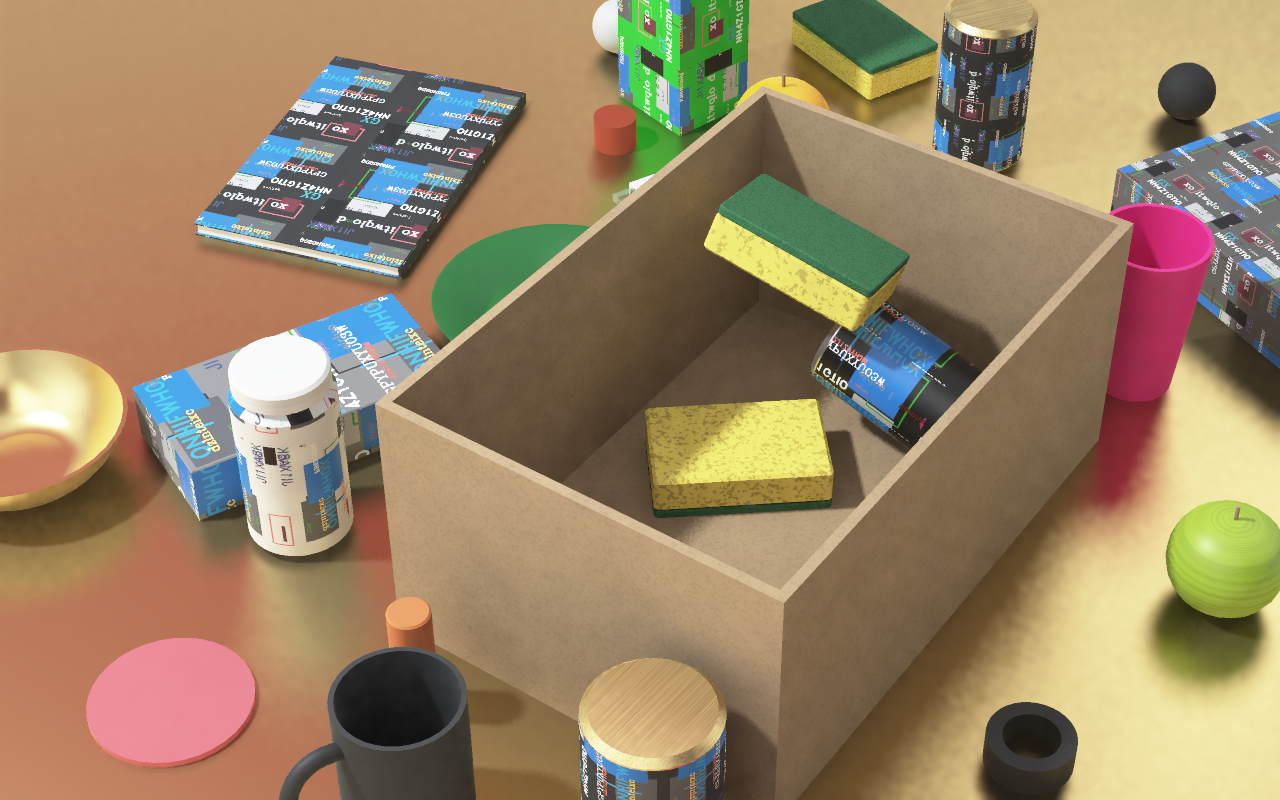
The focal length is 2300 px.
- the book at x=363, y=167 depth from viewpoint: 1.7 m.
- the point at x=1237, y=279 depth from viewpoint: 1.5 m.
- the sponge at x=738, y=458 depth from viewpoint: 1.4 m.
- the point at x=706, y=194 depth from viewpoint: 1.4 m.
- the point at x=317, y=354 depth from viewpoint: 1.3 m.
